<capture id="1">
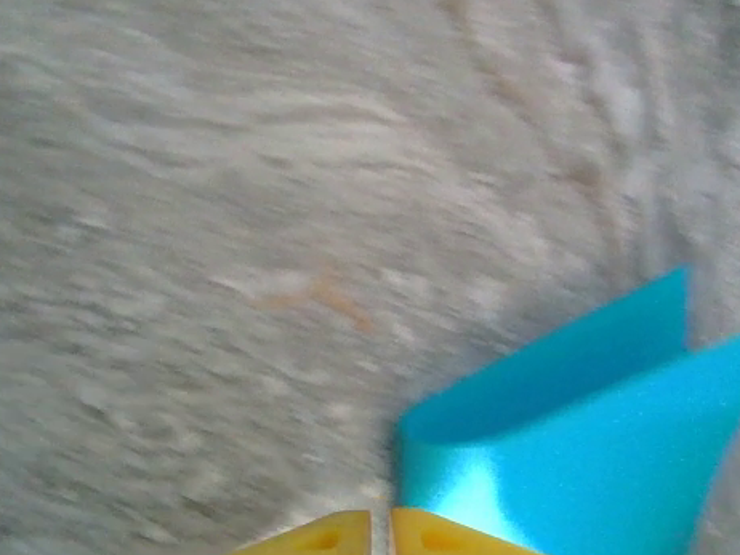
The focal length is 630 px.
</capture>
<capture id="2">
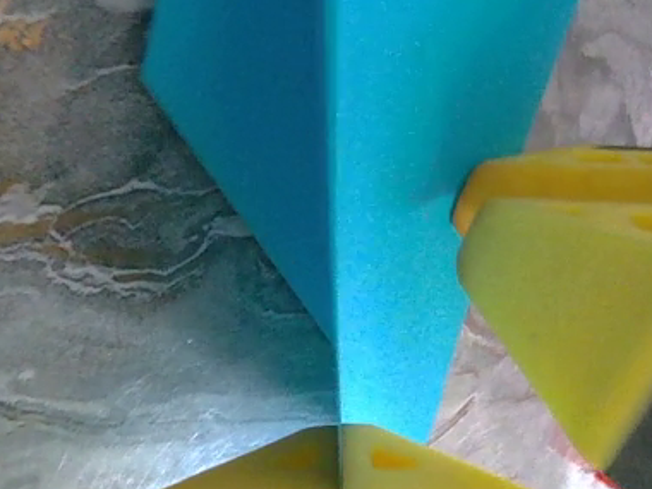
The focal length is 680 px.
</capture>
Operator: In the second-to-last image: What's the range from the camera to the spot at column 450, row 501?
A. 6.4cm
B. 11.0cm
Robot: B
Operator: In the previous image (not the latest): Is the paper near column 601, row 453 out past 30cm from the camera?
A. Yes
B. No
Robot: B
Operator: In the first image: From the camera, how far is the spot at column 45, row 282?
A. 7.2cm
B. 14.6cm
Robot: A
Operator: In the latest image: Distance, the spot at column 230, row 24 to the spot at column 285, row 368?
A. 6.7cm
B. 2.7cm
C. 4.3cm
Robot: A
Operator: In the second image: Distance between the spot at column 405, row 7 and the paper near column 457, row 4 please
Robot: 1.3cm
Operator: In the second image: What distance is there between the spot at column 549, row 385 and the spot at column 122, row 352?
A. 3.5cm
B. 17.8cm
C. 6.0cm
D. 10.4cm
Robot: C
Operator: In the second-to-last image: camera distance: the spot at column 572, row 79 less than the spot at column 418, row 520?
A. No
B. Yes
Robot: A
